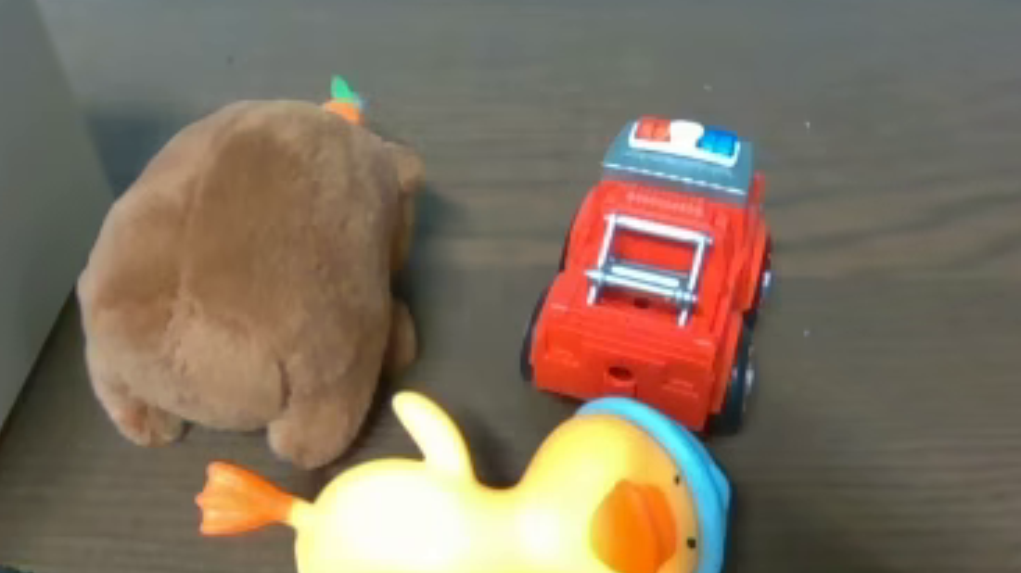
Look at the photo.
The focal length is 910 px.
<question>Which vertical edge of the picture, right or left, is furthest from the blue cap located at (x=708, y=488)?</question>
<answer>left</answer>
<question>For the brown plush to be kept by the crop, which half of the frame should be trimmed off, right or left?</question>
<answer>right</answer>
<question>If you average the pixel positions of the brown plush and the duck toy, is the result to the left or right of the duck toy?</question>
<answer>left</answer>
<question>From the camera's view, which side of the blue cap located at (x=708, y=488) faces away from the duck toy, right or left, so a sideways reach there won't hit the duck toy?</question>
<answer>right</answer>
